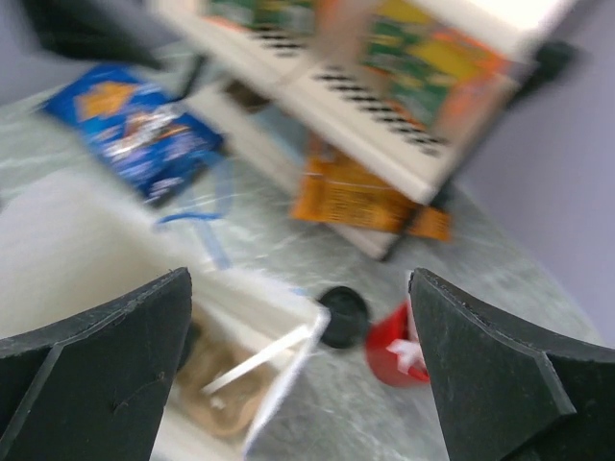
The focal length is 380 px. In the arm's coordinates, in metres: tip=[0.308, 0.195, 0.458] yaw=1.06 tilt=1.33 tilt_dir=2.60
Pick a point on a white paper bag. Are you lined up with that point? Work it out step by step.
White paper bag: pixel (82, 244)
Spot straight below the gripper: (276, 373)
Gap right in the image ≈ -0.215 m
Gap up in the image ≈ 0.110 m
Image right, in the arm's axes = (cos(yaw), sin(yaw)) = (cos(1.06), sin(1.06)) = (0.489, 0.872)
Image up, in the arm's axes = (-sin(yaw), cos(yaw)) = (-0.872, 0.489)
Move = gap right × image right + gap up × image up = -0.215 × (0.489, 0.872) + 0.110 × (-0.872, 0.489) = (-0.201, -0.134) m
Target = tip + move = (0.308, 0.195) + (-0.201, -0.134) = (0.107, 0.061) m
Distance to move = √((-0.201)² + (-0.134)²) = 0.242 m
Lined up (within 0.02 m)? 0.242 ≥ 0.02, so no
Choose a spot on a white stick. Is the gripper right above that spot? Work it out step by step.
White stick: pixel (289, 340)
Spot straight below the gripper: (276, 373)
Gap right in the image ≈ 0.010 m
Gap up in the image ≈ 0.019 m
Image right, in the arm's axes = (cos(yaw), sin(yaw)) = (cos(1.06), sin(1.06)) = (0.489, 0.872)
Image up, in the arm's axes = (-sin(yaw), cos(yaw)) = (-0.872, 0.489)
Move = gap right × image right + gap up × image up = 0.010 × (0.489, 0.872) + 0.019 × (-0.872, 0.489) = (-0.012, 0.018) m
Target = tip + move = (0.308, 0.195) + (-0.012, 0.018) = (0.296, 0.213) m
Distance to move = √((-0.012)² + 0.018²) = 0.022 m
Lined up (within 0.02 m)? 0.022 ≥ 0.02, so no
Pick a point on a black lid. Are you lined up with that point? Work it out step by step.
Black lid: pixel (347, 330)
Spot straight below the gripper: (276, 373)
Gap right in the image ≈ 0.105 m
Gap up in the image ≈ 0.061 m
Image right, in the arm's axes = (cos(yaw), sin(yaw)) = (cos(1.06), sin(1.06)) = (0.489, 0.872)
Image up, in the arm's axes = (-sin(yaw), cos(yaw)) = (-0.872, 0.489)
Move = gap right × image right + gap up × image up = 0.105 × (0.489, 0.872) + 0.061 × (-0.872, 0.489) = (-0.002, 0.121) m
Target = tip + move = (0.308, 0.195) + (-0.002, 0.121) = (0.306, 0.316) m
Distance to move = √((-0.002)² + 0.121²) = 0.121 m
Lined up (within 0.02 m)? 0.121 ≥ 0.02, so no
